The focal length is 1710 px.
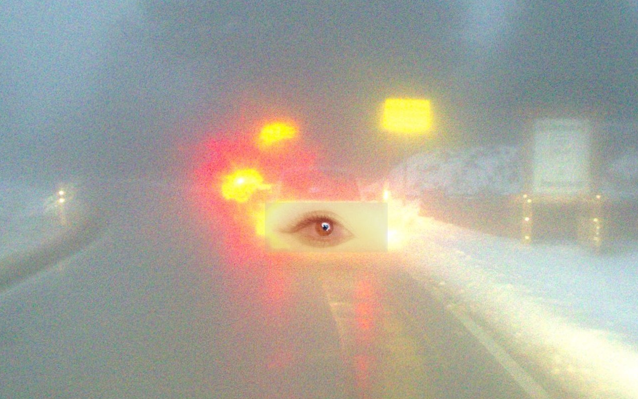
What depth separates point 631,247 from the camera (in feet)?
91.6

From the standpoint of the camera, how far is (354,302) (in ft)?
78.9

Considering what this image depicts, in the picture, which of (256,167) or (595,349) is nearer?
(595,349)

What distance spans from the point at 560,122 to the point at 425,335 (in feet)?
25.4

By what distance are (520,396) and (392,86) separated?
23.3 metres

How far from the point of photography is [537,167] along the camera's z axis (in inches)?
1105

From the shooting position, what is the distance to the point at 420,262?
2551 centimetres

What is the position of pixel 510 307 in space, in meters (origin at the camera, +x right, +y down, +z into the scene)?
(1.97, 1.10, 17.52)

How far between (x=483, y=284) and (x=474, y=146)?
14.8 metres

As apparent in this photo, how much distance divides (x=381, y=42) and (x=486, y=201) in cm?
382

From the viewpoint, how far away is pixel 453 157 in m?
34.4

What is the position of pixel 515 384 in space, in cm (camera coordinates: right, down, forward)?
(137, 128, 1191)

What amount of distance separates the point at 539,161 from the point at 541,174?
0.21 meters

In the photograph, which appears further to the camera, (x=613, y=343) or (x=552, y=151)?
(x=552, y=151)

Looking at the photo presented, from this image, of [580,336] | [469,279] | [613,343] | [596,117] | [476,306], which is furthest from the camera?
[596,117]

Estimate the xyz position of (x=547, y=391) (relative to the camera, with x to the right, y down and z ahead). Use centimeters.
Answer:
(154, 128, 1151)

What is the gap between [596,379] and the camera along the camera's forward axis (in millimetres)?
11968

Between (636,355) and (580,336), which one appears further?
(580,336)

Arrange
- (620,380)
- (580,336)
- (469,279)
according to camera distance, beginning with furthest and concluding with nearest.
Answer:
(469,279), (580,336), (620,380)

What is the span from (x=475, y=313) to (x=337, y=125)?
17674 millimetres

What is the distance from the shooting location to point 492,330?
1547 cm

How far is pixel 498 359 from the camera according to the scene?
13245mm

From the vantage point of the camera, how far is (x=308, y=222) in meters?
24.0
